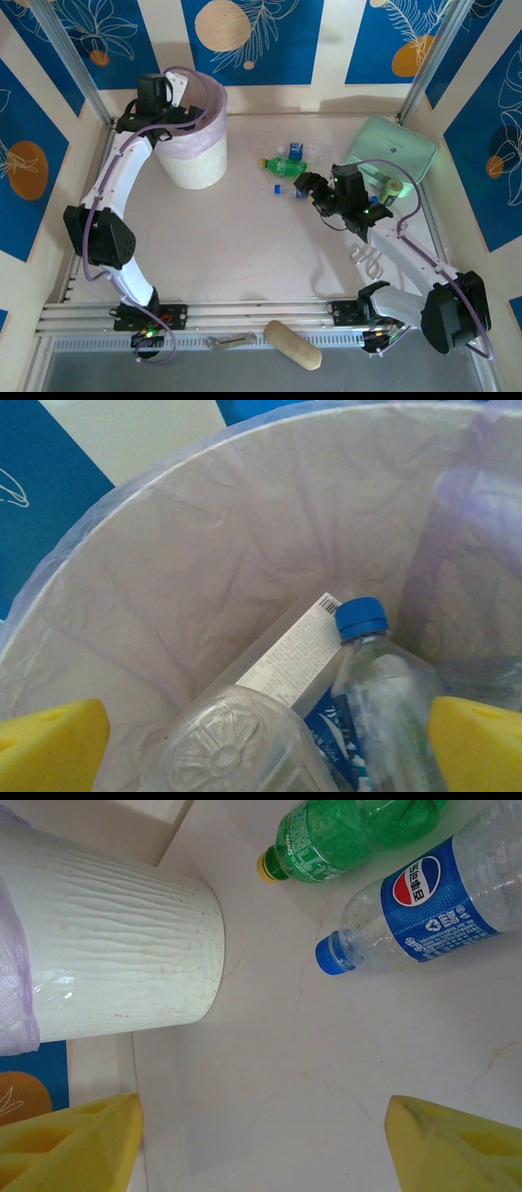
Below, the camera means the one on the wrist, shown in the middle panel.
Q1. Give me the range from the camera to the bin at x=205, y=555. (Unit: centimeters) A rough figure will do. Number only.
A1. 21

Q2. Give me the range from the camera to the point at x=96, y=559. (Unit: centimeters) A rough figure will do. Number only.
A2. 17

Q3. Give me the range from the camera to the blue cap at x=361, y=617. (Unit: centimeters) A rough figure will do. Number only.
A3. 18

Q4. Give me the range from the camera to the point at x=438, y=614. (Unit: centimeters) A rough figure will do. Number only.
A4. 23

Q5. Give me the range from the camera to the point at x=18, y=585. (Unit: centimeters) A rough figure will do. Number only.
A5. 38

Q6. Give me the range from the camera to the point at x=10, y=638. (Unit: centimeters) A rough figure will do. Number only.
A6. 14

